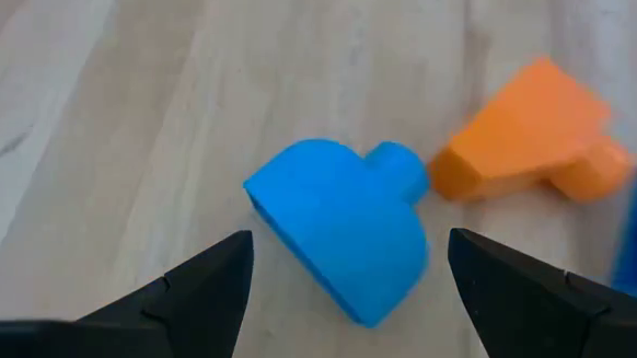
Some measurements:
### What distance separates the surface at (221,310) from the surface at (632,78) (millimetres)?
Close to 234mm.

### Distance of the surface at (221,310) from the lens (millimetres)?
Looks like 81mm.

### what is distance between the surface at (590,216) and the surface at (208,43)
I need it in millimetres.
About 201mm apart.

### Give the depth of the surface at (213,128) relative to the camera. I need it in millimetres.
About 164mm.

